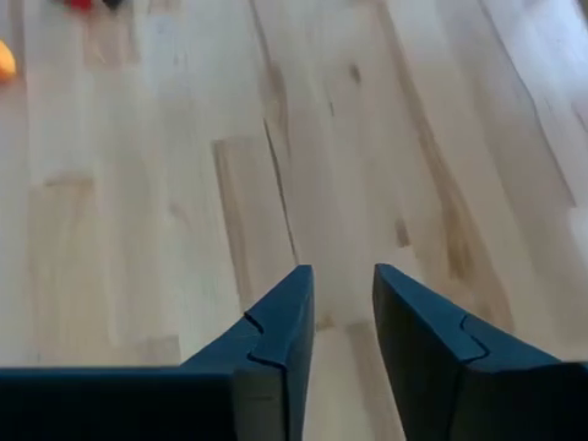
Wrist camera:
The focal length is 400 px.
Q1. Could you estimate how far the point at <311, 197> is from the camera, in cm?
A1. 30.2 cm

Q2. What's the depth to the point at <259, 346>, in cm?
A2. 6.5 cm

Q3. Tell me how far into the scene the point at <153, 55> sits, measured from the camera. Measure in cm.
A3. 32.9 cm

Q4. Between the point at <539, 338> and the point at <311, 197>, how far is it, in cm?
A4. 19.5 cm

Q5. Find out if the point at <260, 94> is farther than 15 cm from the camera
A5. yes

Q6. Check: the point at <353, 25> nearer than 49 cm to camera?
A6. yes

